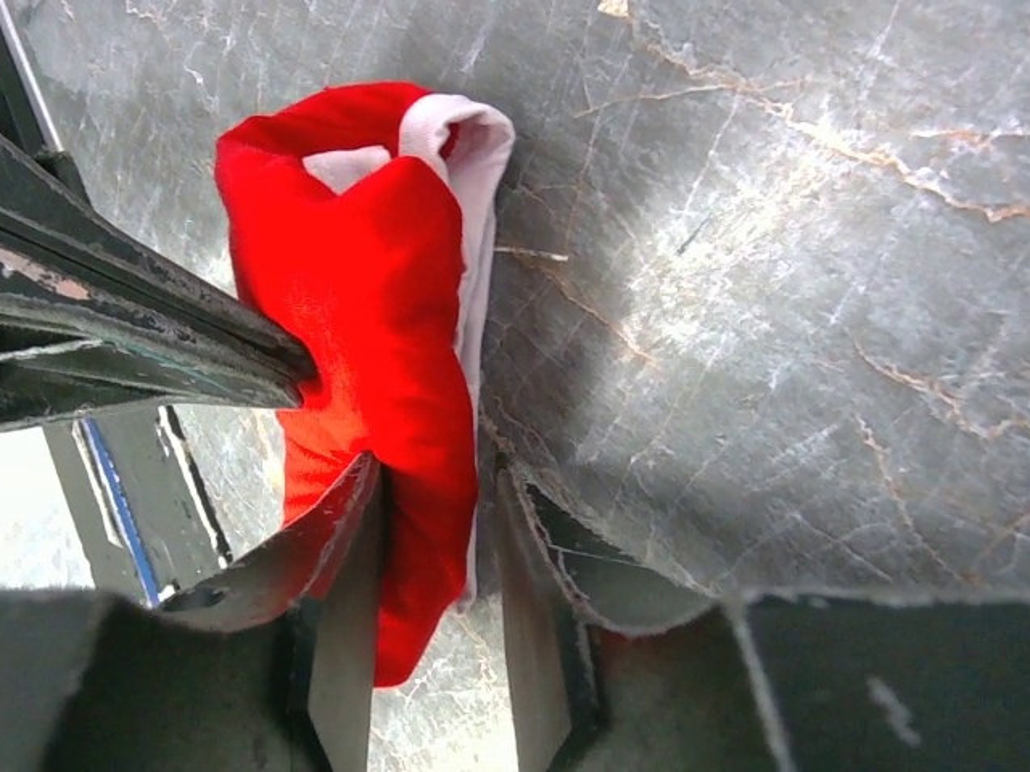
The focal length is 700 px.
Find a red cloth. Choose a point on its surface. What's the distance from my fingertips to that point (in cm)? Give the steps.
Where the fingertips would meet: pixel (441, 466), depth ≈ 15.0 cm
Red cloth: pixel (345, 258), depth ≈ 12.0 cm
Forward = object depth - fingertip depth = 12.0 - 15.0 = -3.0 cm
Right of the fingertips ≈ -1.6 cm
Down from the fingertips ≈ -3.9 cm
Total distance = √(forward² + right² + down²) = √((-3.0)² + (-1.6)² + (-3.9)²) = 5.2 cm
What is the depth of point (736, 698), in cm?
3.3
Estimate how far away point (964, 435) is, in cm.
10.3
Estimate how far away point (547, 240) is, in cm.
14.9
